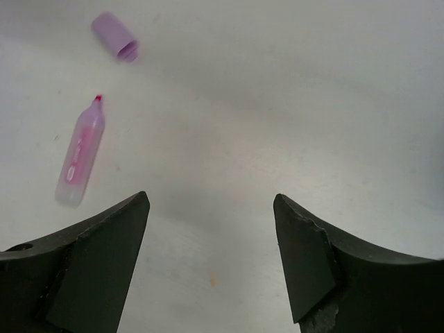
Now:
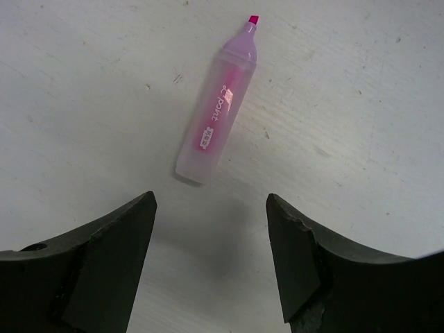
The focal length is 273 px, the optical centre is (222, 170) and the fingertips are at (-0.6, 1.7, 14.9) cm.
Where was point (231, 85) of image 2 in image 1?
[85, 138]
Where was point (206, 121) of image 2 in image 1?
[70, 163]
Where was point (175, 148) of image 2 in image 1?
[56, 183]
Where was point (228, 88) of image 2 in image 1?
[83, 140]
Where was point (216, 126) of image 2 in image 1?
[77, 165]
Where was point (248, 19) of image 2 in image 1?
[95, 98]
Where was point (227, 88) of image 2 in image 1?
[82, 140]
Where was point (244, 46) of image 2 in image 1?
[92, 113]
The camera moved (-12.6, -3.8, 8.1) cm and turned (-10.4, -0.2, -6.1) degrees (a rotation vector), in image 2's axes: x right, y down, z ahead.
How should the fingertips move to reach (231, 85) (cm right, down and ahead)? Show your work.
Same point in image 1: (85, 138)
Lens distortion: small
Corrected for the turn = (85, 138) rotated by (10.4, 0.2, 6.1) degrees = (87, 71)
Shift in x = 87 − 231 = -144 px
Pixels from centre = 87 − 222 = -135 px
Depth = (focal length × move right − pixels from centre × move ahead) ÷ shift = (273 × (-12.6) − (-135) × 8.1) ÷ (-144) = (-3439.8 − (-1093.5)) ÷ (-144) = -2346.3 ÷ (-144) = 16.3 cm
Right of the camera = (x − centre x) × depth ÷ focal length = (231 − 222) × 16.3 ÷ 273 = 0.5 cm
Down from the camera = (y − centre y) × depth ÷ focal length = (85 − 170) × 16.3 ÷ 273 = -5.1 cm
Offset = (right, down, depth) − fingertips = (0.5, -5.1, 16.3) − (-0.6, 1.7, 14.9) = (1.1, -6.8, 1.4) cm
Between the fingers? no
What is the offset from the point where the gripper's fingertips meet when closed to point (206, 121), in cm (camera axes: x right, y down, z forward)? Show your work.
Same point in image 1: (70, 163)
Lens distortion: small
Corrected for the turn = (70, 163) rotated by (10.4, 0.2, 6.1) degrees = (71, 96)
Shift in x = 71 − 206 = -135 px
Pixels from centre = 71 − 222 = -151 px
Depth = (focal length × move right − pixels from centre × move ahead) ÷ shift = (273 × (-12.6) − (-151) × 8.1) ÷ (-135) = (-3439.8 − (-1223.1)) ÷ (-135) = -2216.7 ÷ (-135) = 16.4 cm
Right of the camera = (x − centre x) × depth ÷ focal length = (206 − 222) × 16.4 ÷ 273 = -1.0 cm
Down from the camera = (y − centre y) × depth ÷ focal length = (121 − 170) × 16.4 ÷ 273 = -2.9 cm
Offset = (right, down, depth) − fingertips = (-1.0, -2.9, 16.4) − (-0.6, 1.7, 14.9) = (-0.4, -4.6, 1.5) cm
Between the fingers? no
